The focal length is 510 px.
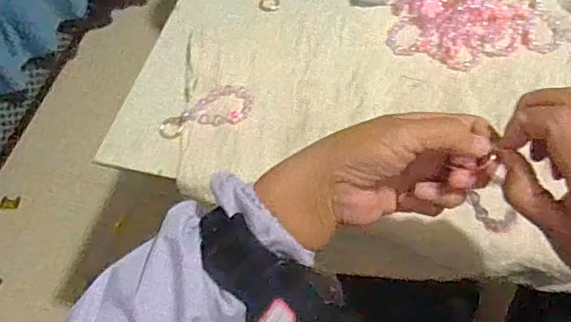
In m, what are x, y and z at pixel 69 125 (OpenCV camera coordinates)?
(-0.479, -0.086, 1.218)

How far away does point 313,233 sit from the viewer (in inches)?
13.01

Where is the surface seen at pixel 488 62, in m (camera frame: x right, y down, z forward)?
(0.222, -0.106, 0.522)

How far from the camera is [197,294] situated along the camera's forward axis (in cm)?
31.5

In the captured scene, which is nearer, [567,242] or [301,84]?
[567,242]

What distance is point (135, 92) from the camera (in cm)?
56.3

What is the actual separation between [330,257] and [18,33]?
83.7 cm

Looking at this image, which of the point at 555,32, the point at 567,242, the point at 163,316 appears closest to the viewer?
the point at 567,242

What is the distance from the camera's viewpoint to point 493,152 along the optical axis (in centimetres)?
31.1

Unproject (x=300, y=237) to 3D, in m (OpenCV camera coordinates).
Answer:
(0.011, 0.048, 0.329)

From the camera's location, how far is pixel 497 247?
442 mm

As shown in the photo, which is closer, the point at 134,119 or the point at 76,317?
the point at 76,317

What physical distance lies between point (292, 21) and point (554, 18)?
11.91 inches

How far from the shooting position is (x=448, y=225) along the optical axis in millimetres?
456

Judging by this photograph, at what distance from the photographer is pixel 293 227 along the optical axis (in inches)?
12.83

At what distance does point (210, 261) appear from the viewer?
321 millimetres

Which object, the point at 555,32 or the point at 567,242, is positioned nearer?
the point at 567,242

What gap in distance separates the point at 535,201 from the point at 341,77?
29.0 centimetres

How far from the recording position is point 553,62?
51.2 centimetres

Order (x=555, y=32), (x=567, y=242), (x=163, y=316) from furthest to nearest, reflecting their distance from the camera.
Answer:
(x=555, y=32) → (x=163, y=316) → (x=567, y=242)

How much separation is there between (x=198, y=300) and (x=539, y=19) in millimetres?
468

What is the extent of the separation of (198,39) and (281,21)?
0.096m

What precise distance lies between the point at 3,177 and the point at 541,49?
109.4 centimetres
